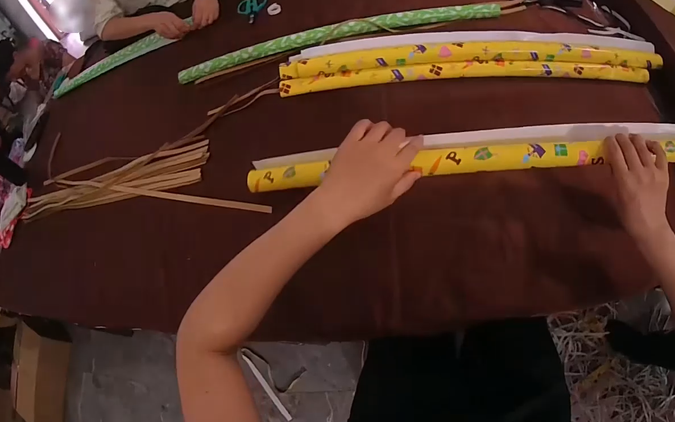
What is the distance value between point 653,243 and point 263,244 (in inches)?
16.86

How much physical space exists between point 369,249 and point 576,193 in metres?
0.309

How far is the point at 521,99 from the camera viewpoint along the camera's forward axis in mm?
487

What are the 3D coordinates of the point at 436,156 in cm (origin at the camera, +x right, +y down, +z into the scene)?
(12.1, -6.7, 41.7)

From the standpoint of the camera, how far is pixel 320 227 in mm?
364

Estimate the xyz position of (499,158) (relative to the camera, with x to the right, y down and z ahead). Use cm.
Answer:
(19.0, -6.3, 37.8)

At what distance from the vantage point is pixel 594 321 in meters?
0.904

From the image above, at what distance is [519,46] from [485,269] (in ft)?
1.235

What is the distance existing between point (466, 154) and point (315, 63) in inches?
12.18

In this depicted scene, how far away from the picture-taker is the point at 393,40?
532mm

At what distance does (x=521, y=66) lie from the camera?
0.489 meters

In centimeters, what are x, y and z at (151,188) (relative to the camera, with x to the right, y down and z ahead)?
(-36.3, -4.3, 60.6)

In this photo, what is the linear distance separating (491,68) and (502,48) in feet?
0.138

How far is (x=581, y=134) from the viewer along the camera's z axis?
348 millimetres

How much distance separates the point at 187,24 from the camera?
0.775 m

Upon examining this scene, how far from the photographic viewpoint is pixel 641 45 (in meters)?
0.415

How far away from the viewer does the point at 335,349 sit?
1137 mm

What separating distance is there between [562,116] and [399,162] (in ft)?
0.972
